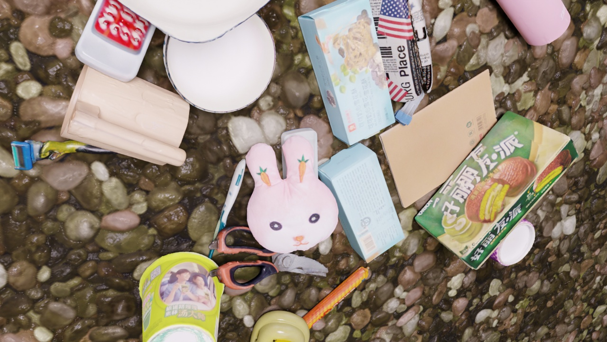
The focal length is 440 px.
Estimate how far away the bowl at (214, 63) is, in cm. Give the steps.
Edges: (169, 79), (276, 53)
True size ≈ 12.0 cm
Size in the image = √((276 - 169)² + (79 - 53)²) = 110 px
Depth = focal length × true size / size in the image = 440 × 12.0 / 110 = 48.0 cm
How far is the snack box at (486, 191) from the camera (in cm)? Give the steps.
Edges: (548, 127), (444, 245)
True size ≈ 25.1 cm
Size in the image = √((548 - 444)² + (245 - 127)²) = 157 px
Depth = focal length × true size / size in the image = 440 × 25.1 / 157 = 70.3 cm
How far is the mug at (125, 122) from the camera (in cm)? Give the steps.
Edges: (70, 98), (184, 131)
True size ≈ 11.9 cm
Size in the image = √((184 - 70)² + (131 - 98)²) = 119 px
Depth = focal length × true size / size in the image = 440 × 11.9 / 119 = 44.0 cm
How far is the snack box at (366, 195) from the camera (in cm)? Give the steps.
Edges: (340, 151), (386, 250)
True size ≈ 16.3 cm
Size in the image = √((386 - 340)² + (250 - 151)²) = 109 px
Depth = focal length × true size / size in the image = 440 × 16.3 / 109 = 65.8 cm
